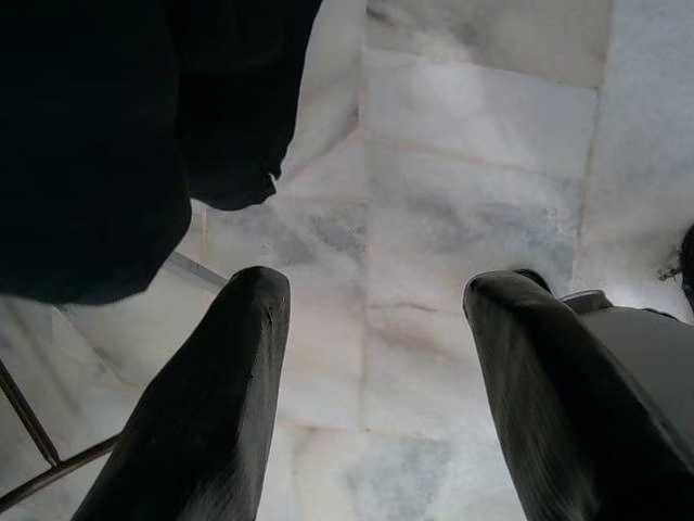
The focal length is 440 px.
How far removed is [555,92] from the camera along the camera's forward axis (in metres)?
0.59

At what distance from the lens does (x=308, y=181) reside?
0.69m

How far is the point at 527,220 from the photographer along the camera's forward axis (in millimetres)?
610

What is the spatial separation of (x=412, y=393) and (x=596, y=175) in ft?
1.33

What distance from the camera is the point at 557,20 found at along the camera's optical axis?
0.58m

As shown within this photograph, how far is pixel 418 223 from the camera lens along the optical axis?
64.8 centimetres

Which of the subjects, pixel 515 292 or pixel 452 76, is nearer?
pixel 515 292

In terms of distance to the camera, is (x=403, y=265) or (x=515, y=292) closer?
(x=515, y=292)

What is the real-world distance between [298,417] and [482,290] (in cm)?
71.4

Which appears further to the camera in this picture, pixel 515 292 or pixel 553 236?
pixel 553 236

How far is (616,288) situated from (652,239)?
0.08m

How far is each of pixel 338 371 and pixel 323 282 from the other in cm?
14.7

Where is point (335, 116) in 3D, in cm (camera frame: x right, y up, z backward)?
(-2.5, 21.8, -66.3)

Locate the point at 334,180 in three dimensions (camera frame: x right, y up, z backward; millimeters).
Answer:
(-27, 123, -674)

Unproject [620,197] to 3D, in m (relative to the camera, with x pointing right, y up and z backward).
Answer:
(0.352, 0.086, -0.579)

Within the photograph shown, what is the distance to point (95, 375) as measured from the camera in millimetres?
869

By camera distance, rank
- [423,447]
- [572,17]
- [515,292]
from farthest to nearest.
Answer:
[423,447], [572,17], [515,292]

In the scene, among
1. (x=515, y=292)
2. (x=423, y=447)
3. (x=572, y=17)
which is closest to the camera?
(x=515, y=292)

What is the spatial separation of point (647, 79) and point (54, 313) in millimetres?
1072

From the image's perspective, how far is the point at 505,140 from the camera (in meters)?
0.61

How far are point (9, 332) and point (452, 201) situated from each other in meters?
0.92

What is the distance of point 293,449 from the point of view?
765 mm

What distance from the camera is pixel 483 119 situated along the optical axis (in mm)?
614
